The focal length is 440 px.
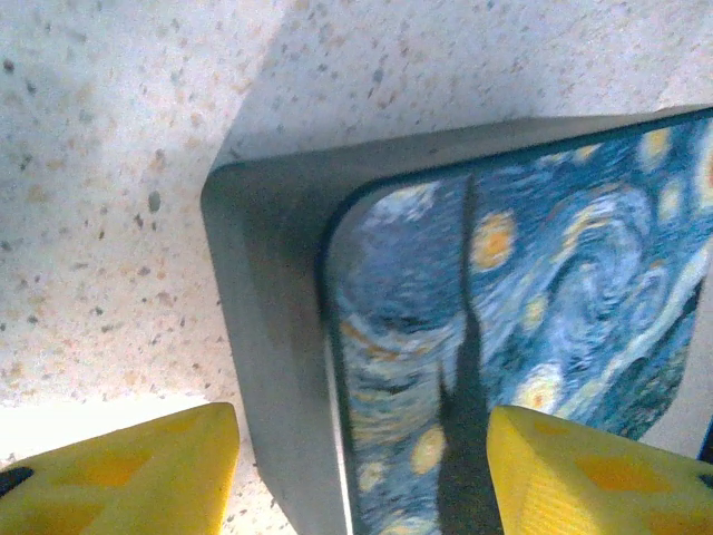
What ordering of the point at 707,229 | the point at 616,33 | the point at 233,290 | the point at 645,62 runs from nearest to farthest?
1. the point at 233,290
2. the point at 707,229
3. the point at 616,33
4. the point at 645,62

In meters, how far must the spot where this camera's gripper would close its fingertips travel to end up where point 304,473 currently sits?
0.02

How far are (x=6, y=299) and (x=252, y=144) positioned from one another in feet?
0.25

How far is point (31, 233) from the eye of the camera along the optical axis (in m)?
0.10

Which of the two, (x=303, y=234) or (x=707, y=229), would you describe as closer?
(x=303, y=234)

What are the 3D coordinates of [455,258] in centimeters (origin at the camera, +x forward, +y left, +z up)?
(8.2, -1.9, 0.2)

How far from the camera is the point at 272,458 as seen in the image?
0.435 ft

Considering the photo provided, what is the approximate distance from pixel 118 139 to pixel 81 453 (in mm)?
77

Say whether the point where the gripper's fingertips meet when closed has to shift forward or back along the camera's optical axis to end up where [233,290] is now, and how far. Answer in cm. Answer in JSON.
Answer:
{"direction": "forward", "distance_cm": 2.5}

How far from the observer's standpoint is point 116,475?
2.72 inches

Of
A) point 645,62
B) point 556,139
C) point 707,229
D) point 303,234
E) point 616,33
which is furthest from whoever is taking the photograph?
point 645,62

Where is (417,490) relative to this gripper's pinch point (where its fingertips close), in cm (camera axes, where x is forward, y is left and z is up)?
(0.2, -1.2, -1.5)

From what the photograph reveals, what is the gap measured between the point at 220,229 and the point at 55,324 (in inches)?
1.97

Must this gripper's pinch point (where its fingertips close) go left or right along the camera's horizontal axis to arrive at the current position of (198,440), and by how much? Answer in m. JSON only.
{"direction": "left", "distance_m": 0.028}

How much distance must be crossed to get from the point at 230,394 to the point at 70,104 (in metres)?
0.10

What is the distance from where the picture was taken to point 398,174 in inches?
2.80

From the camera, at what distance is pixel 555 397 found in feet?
0.40

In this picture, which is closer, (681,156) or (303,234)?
(303,234)

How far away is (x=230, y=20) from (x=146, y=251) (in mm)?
68

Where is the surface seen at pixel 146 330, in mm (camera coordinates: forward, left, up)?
(126, 62, -19)

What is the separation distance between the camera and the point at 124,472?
69 mm

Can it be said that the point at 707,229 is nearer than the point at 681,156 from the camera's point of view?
No

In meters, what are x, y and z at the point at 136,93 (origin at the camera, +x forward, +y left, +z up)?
(0.110, 0.056, 0.045)

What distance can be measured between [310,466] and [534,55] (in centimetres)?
19.1

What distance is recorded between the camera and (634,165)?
0.372 feet

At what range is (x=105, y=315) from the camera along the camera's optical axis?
0.12 meters

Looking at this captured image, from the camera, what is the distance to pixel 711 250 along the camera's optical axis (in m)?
0.17
